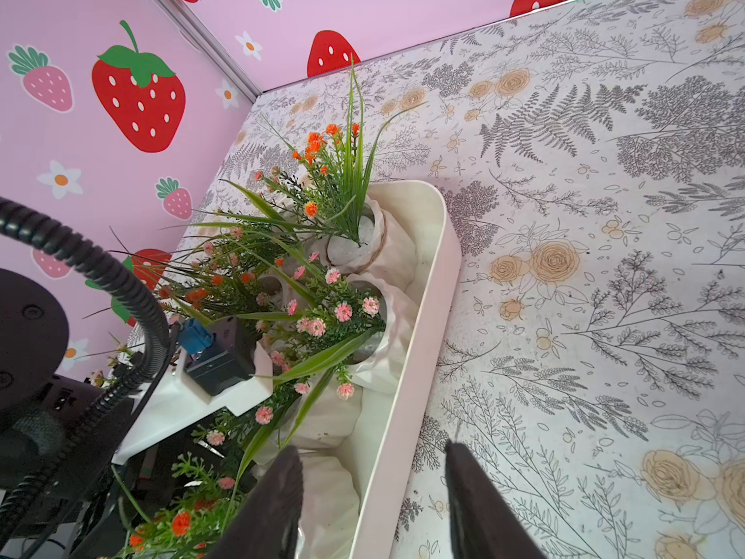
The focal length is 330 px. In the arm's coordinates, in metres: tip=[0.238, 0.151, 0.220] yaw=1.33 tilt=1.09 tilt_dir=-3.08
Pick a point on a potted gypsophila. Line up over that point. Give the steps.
Potted gypsophila: pixel (343, 314)
Going straight down, the gripper lands at: (507, 487)
Offset right in the image ≈ -0.057 m
Offset up in the image ≈ 0.085 m
Image right, in the arm's axes = (cos(yaw), sin(yaw)) = (cos(1.33), sin(1.33)) = (0.238, 0.971)
Image up, in the arm's axes = (-sin(yaw), cos(yaw)) = (-0.971, 0.238)
Move = offset right × image right + offset up × image up = -0.057 × (0.238, 0.971) + 0.085 × (-0.971, 0.238) = (-0.096, -0.035) m
New position = tip + move = (0.238, 0.151) + (-0.096, -0.035) = (0.142, 0.116) m
Length of the move = √((-0.096)² + (-0.035)²) = 0.102 m
Lined up already (within 0.02 m)? 0.102 ≥ 0.02, so no
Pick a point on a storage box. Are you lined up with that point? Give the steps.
Storage box: pixel (438, 255)
Going straight down, the gripper lands at: (507, 487)
Offset right in the image ≈ -0.011 m
Offset up in the image ≈ 0.153 m
Image right, in the arm's axes = (cos(yaw), sin(yaw)) = (cos(1.33), sin(1.33)) = (0.238, 0.971)
Image up, in the arm's axes = (-sin(yaw), cos(yaw)) = (-0.971, 0.238)
Move = offset right × image right + offset up × image up = -0.011 × (0.238, 0.971) + 0.153 × (-0.971, 0.238) = (-0.151, 0.026) m
New position = tip + move = (0.238, 0.151) + (-0.151, 0.026) = (0.087, 0.177) m
Length of the move = √((-0.151)² + 0.026²) = 0.153 m
Lined up (within 0.02 m)? 0.153 ≥ 0.02, so no
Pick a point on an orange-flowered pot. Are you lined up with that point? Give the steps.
Orange-flowered pot: pixel (379, 245)
Going straight down, the gripper lands at: (507, 487)
Offset right in the image ≈ -0.069 m
Offset up in the image ≈ 0.187 m
Image right, in the arm's axes = (cos(yaw), sin(yaw)) = (cos(1.33), sin(1.33)) = (0.238, 0.971)
Image up, in the arm's axes = (-sin(yaw), cos(yaw)) = (-0.971, 0.238)
Move = offset right × image right + offset up × image up = -0.069 × (0.238, 0.971) + 0.187 × (-0.971, 0.238) = (-0.198, -0.022) m
New position = tip + move = (0.238, 0.151) + (-0.198, -0.022) = (0.040, 0.129) m
Length of the move = √((-0.198)² + (-0.022)²) = 0.199 m
Lined up (within 0.02 m)? 0.199 ≥ 0.02, so no
